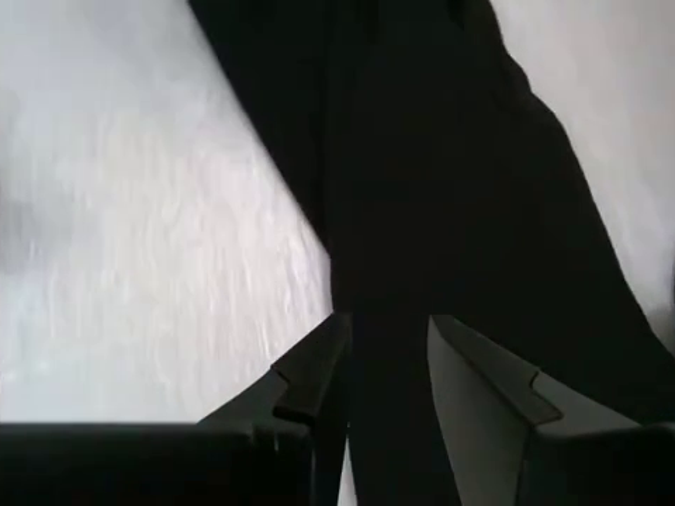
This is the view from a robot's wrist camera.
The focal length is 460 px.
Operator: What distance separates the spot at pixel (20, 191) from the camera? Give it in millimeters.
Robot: Approximately 307 mm.
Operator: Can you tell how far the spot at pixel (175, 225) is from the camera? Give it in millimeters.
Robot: Approximately 298 mm.
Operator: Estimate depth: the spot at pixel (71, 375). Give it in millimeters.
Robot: Approximately 268 mm.
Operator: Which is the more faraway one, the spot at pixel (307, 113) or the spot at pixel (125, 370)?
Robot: The spot at pixel (307, 113).
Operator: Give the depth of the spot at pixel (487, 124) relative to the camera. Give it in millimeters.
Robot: Approximately 313 mm.
